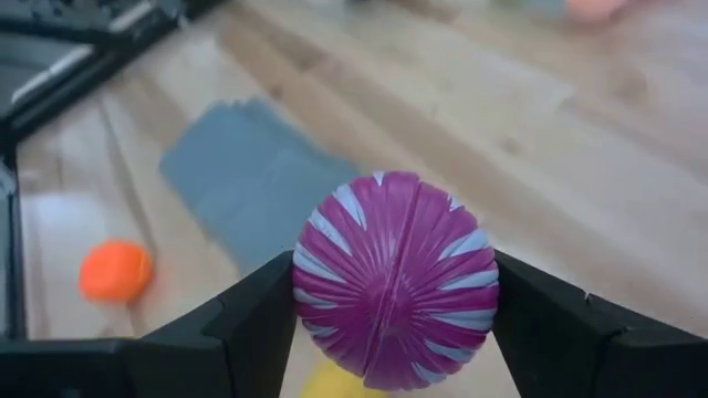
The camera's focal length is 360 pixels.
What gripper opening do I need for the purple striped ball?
5.2 cm.
